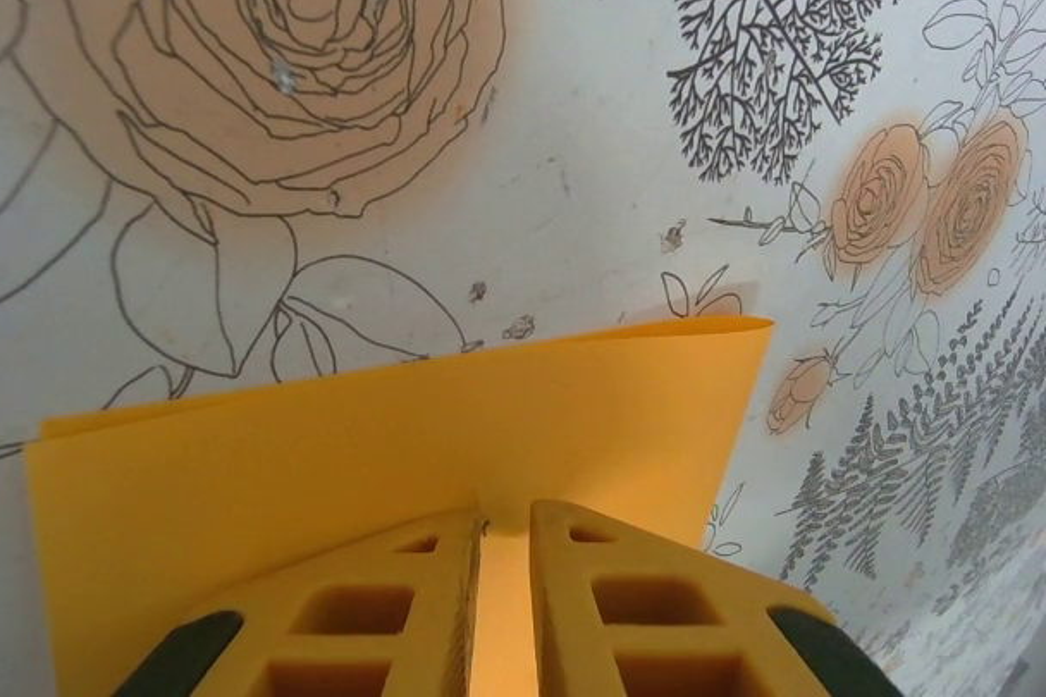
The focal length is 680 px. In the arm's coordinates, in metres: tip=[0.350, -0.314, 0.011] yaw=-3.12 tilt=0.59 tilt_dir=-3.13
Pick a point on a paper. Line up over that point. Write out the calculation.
Paper: at (169, 503)
Spot straight below the gripper: (501, 535)
Gap right in the picture ~ -0.037 m
Gap up in the picture ~ 0.026 m
Picture right, in the arm's axes = (cos(yaw), sin(yaw)) = (cos(-3.12), sin(-3.12)) = (-1.000, -0.022)
Picture up, in the arm's axes = (-sin(yaw), cos(yaw)) = (0.022, -1.000)
Move = gap right * picture right + gap up * picture up = -0.037 * (-1.000, -0.022) + 0.026 * (0.022, -1.000) = (0.038, -0.025) m
New position = tip + move = (0.350, -0.314) + (0.038, -0.025) = (0.388, -0.339) m
Length of the move = sqrt(0.038**2 + (-0.025)**2) = 0.045 m
Lined up already (within 0.02 m)? 0.045 >= 0.02, so no
